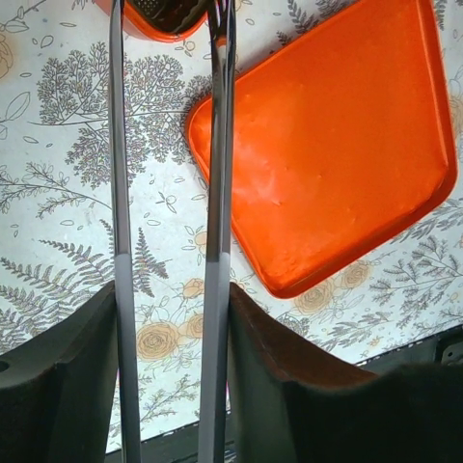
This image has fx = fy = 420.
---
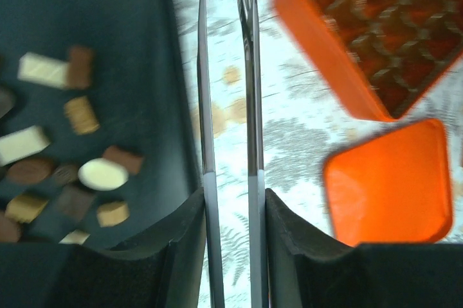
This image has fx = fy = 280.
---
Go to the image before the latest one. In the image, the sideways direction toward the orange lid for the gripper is right.
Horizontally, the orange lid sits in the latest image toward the right.
